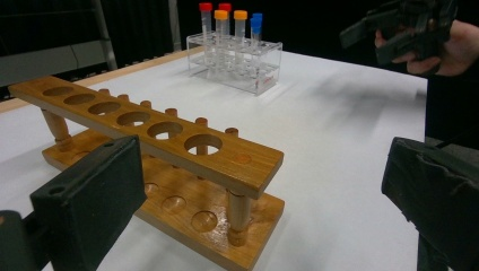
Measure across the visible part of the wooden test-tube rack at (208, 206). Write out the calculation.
Real size ≈ 25.0 cm
Opposite edges: (18, 83), (276, 222)
Size in the image = √((276 - 18)² + (222 - 83)²) = 293 px
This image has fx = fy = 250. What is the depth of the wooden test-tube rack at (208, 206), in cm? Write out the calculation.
Distance from the camera = focal length · real size / size in the image = 250 · 25.0 / 293 = 21.3 cm
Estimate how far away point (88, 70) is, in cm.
204.6
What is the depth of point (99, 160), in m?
0.070
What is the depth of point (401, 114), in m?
0.371
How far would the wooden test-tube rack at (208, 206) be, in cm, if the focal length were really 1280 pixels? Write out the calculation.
Distance from the camera = focal length · real size / size in the image = 1280 · 25.0 / 293 = 109.2 cm
